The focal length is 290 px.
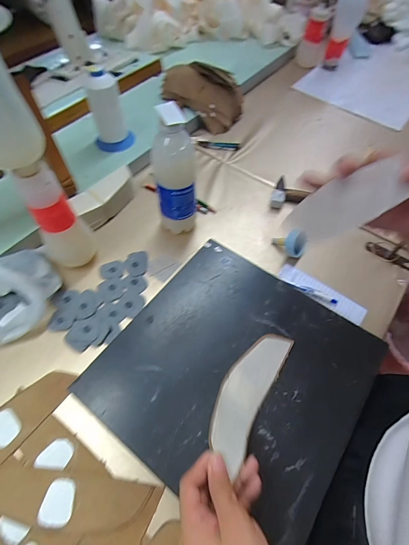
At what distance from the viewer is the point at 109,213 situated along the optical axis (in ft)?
1.74

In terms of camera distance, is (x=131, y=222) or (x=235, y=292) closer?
(x=235, y=292)

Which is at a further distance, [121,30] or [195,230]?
[121,30]

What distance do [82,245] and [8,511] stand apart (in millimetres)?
336

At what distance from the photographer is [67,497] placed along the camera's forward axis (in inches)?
12.61

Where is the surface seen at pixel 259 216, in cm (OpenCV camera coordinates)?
(10.4, -10.6, 55.9)

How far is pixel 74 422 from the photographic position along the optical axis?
1.194ft

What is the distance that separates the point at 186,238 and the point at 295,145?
1.233 ft

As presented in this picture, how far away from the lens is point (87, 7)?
820 millimetres

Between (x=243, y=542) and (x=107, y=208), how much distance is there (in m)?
0.48

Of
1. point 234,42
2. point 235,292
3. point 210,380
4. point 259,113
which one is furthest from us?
point 234,42

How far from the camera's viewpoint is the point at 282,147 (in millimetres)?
682

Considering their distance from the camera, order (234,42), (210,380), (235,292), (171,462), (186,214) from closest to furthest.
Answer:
(171,462) < (210,380) < (235,292) < (186,214) < (234,42)

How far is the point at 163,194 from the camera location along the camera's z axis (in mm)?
444

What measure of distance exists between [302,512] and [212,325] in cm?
22.3

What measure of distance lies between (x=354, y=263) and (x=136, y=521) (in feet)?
1.51

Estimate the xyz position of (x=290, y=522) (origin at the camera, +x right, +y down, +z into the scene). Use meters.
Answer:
(0.089, 0.257, 0.303)

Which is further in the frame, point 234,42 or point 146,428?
point 234,42

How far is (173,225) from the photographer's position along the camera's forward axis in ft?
1.73

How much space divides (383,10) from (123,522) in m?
1.46

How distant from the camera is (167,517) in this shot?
31.9 cm

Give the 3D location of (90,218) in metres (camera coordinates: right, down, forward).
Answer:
(-0.205, -0.097, 0.529)

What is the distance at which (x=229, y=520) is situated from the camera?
23.6 centimetres
